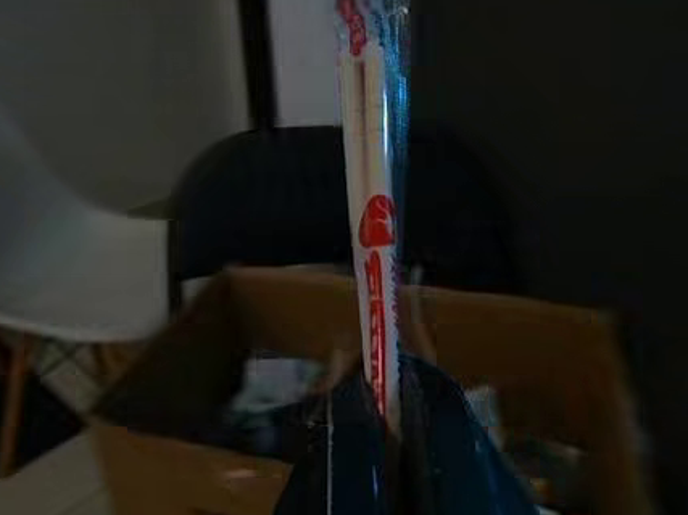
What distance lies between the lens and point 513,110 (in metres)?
0.779

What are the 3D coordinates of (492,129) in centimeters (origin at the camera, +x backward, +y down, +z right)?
(-80.4, -15.5, 17.9)

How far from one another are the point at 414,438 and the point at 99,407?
510 millimetres

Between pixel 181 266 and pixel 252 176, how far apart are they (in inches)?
5.45

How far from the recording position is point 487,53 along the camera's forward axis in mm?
784

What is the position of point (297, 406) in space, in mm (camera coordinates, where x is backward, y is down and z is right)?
(-673, 155, -49)

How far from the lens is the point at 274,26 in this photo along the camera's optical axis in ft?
2.809

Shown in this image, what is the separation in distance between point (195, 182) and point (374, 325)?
73.1 cm

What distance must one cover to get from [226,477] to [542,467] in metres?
0.341

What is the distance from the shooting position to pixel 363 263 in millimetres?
98

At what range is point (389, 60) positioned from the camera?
10.7cm

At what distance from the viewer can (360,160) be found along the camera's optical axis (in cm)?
10.2

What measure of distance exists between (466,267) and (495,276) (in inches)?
1.68

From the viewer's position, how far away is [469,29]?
79.3cm

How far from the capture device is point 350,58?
107 millimetres

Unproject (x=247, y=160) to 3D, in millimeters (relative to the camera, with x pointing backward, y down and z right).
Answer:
(-796, -117, -117)

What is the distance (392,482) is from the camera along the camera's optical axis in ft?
0.274
